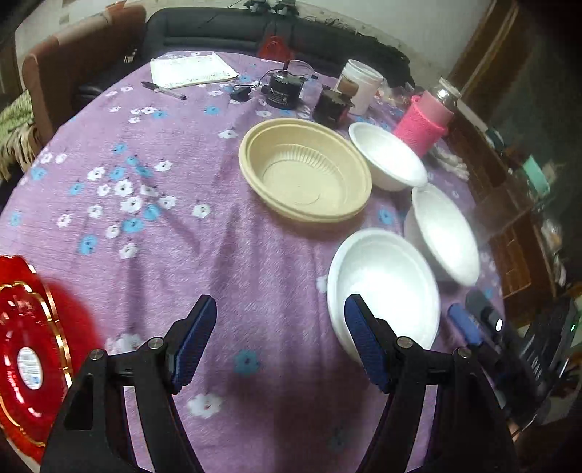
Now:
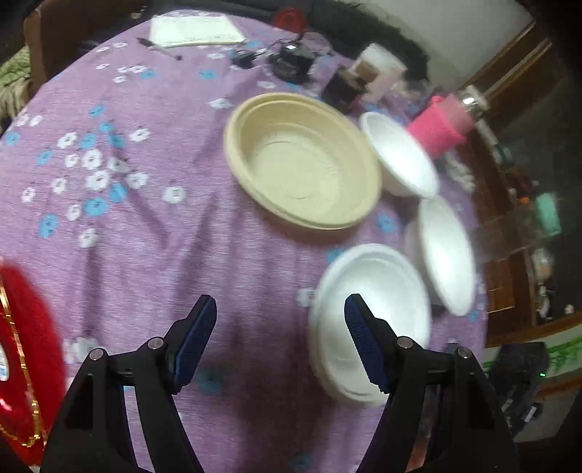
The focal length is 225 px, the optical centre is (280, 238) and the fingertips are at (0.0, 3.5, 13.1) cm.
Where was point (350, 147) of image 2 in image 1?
[343, 155]
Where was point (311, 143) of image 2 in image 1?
[310, 158]
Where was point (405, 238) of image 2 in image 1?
[404, 226]
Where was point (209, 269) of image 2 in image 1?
[238, 266]
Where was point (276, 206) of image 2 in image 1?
[288, 207]
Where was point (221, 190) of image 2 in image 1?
[239, 203]
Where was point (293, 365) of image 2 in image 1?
[319, 342]
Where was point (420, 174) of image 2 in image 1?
[408, 168]
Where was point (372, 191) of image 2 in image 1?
[366, 188]
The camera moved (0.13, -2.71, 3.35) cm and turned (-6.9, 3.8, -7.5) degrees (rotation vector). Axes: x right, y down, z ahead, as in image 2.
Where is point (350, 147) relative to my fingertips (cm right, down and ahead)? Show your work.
In image 1: (343, 155)
Lens distortion: too large to triangulate
Depth ~ 21.6 cm
Right of the camera ~ 7.5 cm
Down from the camera ~ -9.7 cm
Offset = (right, down, depth) - fingertips = (7.5, -9.7, 21.6) - (0.0, 3.5, 13.1) = (7.5, -13.2, 8.5) cm
Between the fingers? no
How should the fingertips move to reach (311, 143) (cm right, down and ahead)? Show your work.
In image 1: (310, 158)
Lens distortion: too large to triangulate
Depth ~ 23.3 cm
Right of the camera ~ 3.5 cm
Down from the camera ~ -10.5 cm
Offset = (right, down, depth) - fingertips = (3.5, -10.5, 23.3) - (0.0, 3.5, 13.1) = (3.5, -14.0, 10.2) cm
Between the fingers? no
